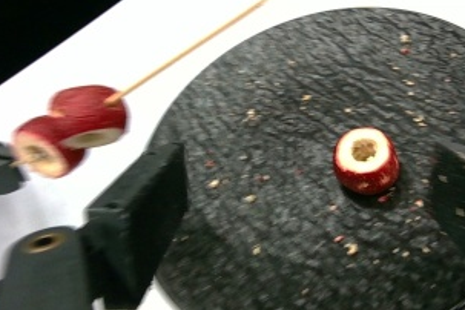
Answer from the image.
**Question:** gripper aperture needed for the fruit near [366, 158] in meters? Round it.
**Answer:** 0.03 meters

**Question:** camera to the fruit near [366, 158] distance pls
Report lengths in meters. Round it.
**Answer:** 0.15 meters

